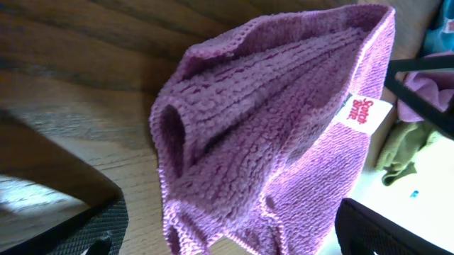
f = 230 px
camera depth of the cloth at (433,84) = 0.310 m
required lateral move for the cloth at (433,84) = Right
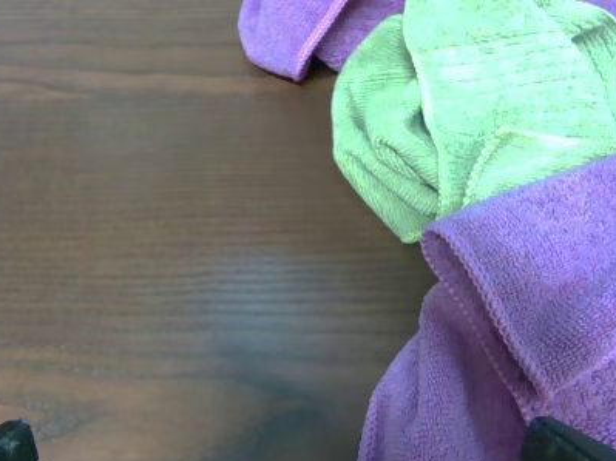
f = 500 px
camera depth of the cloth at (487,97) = 0.214 m
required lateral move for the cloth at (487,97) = Right
